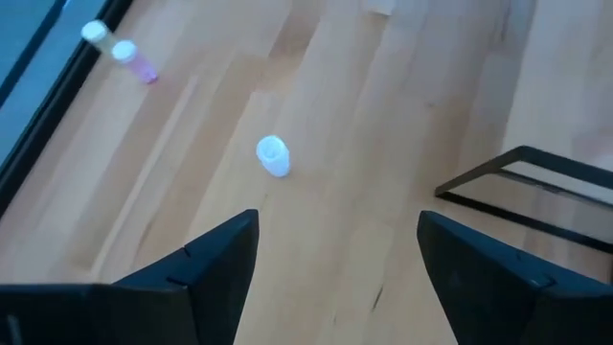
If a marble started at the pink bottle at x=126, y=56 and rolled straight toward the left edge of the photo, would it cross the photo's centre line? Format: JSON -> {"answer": "no"}
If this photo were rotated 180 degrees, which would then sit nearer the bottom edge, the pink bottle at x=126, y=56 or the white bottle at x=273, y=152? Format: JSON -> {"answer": "the pink bottle"}
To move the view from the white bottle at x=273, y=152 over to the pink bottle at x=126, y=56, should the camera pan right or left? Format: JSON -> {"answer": "left"}
